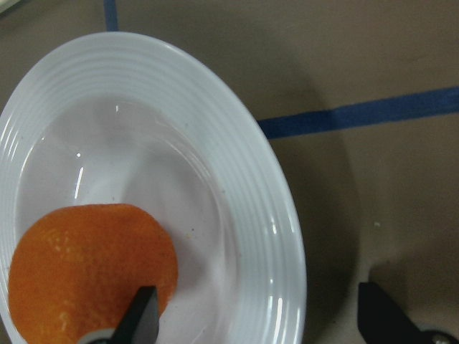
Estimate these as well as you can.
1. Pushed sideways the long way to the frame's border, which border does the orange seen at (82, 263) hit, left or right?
Right
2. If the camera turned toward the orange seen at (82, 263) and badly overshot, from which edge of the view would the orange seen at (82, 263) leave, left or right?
Right
